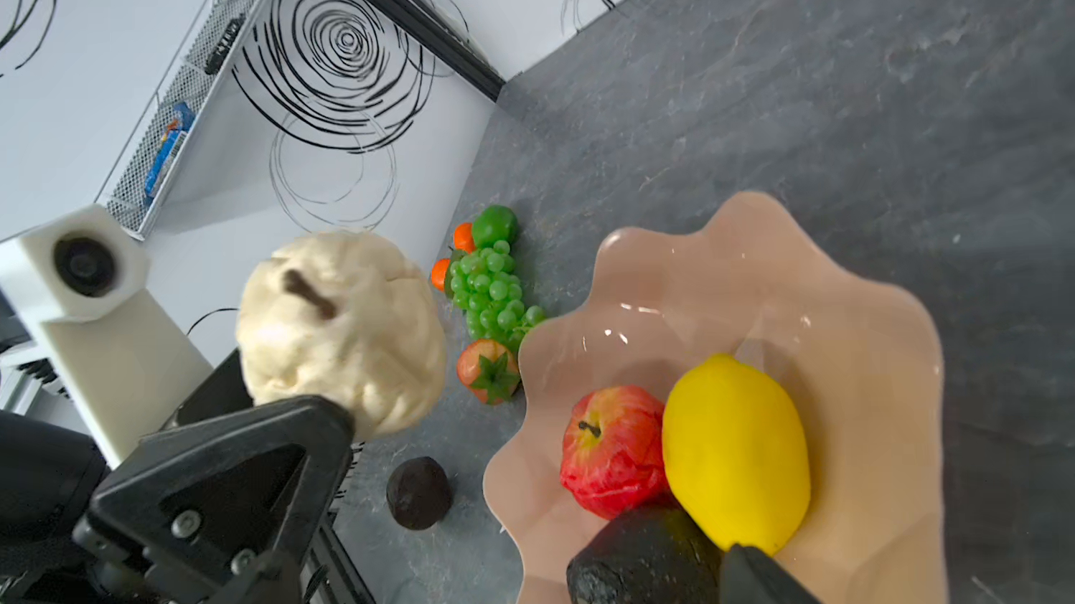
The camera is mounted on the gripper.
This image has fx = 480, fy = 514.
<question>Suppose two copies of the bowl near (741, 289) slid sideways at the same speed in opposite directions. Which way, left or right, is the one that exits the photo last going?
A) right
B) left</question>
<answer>B</answer>
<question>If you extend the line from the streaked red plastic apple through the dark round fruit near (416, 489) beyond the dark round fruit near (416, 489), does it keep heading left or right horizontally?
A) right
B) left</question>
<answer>B</answer>
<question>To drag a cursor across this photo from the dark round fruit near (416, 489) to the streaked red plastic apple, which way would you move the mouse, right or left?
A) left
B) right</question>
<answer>B</answer>
